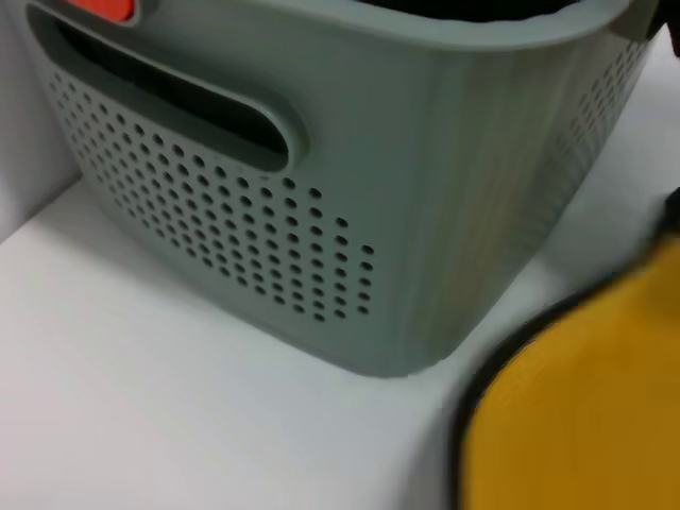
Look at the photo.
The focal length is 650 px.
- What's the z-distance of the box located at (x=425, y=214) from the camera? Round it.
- 21 centimeters
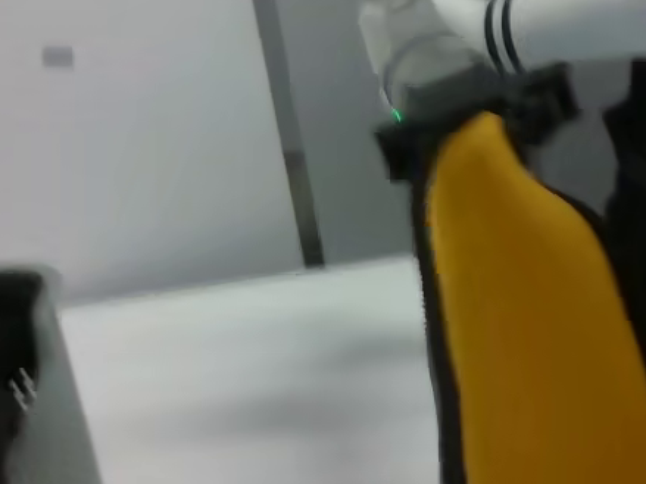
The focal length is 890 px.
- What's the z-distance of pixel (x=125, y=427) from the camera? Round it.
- 72 centimeters
